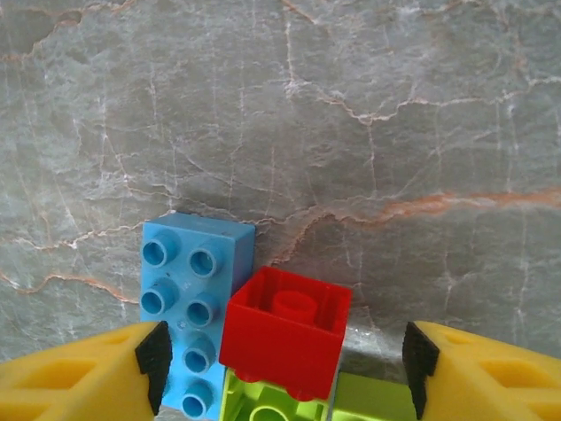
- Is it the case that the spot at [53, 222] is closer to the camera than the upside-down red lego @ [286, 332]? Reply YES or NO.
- NO
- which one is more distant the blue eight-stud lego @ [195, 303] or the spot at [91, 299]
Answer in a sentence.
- Measured from the camera, the farther of the blue eight-stud lego @ [195, 303] and the spot at [91, 299] is the spot at [91, 299].
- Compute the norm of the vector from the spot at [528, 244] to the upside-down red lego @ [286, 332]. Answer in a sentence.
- The vector from the spot at [528, 244] to the upside-down red lego @ [286, 332] has a length of 75 millimetres.
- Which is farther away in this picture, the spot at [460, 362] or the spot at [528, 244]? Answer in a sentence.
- Between the spot at [460, 362] and the spot at [528, 244], the greater distance from the camera belongs to the spot at [528, 244].
